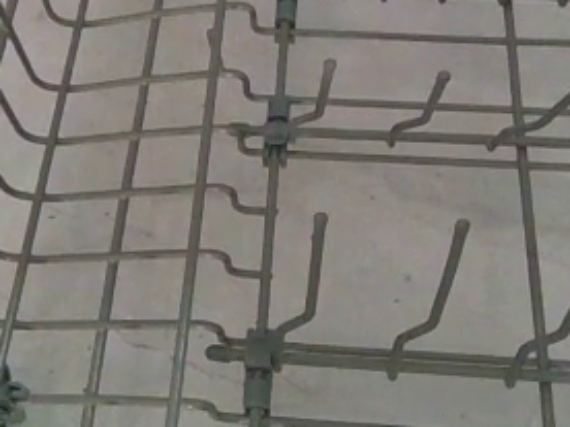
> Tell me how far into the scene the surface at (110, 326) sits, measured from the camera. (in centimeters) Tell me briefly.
The scene depth at the surface at (110, 326) is 36 centimetres.
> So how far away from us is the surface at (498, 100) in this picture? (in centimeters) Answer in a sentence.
The camera sees the surface at (498, 100) at a depth of 41 centimetres.
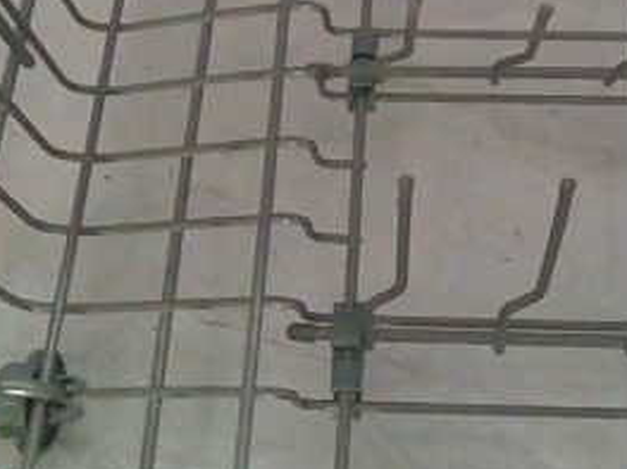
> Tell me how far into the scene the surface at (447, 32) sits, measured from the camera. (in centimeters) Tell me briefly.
The scene depth at the surface at (447, 32) is 40 centimetres.
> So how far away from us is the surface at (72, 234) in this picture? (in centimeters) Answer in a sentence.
The camera sees the surface at (72, 234) at a depth of 38 centimetres.
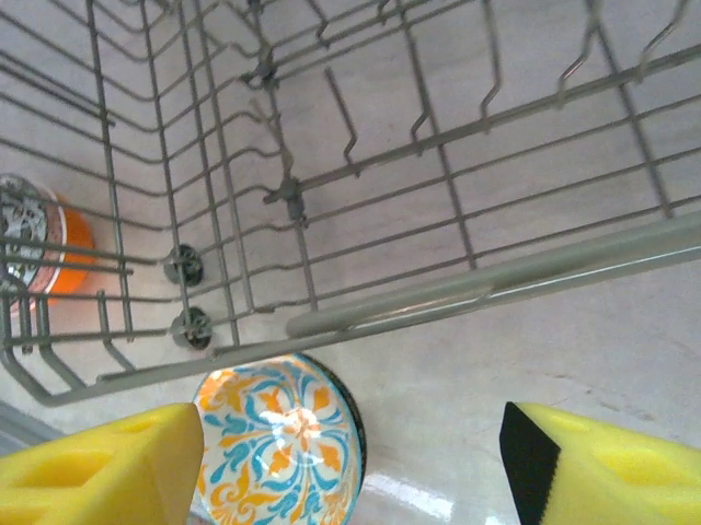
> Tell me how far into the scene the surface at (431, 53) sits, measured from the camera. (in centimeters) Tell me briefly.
The scene depth at the surface at (431, 53) is 32 centimetres.
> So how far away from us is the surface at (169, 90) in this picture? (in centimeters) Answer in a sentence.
The camera sees the surface at (169, 90) at a depth of 40 centimetres.
